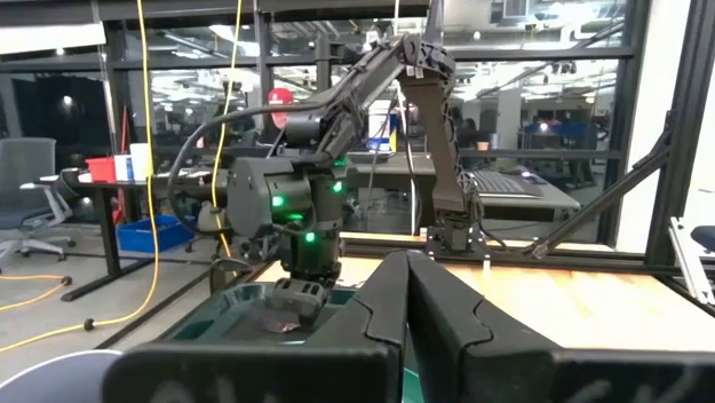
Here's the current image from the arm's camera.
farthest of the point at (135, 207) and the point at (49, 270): the point at (135, 207)
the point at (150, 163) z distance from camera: 7.0 feet
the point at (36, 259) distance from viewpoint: 9.9 feet
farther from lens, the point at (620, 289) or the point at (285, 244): the point at (620, 289)
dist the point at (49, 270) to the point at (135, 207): 2.8 feet
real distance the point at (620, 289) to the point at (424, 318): 2.3 feet
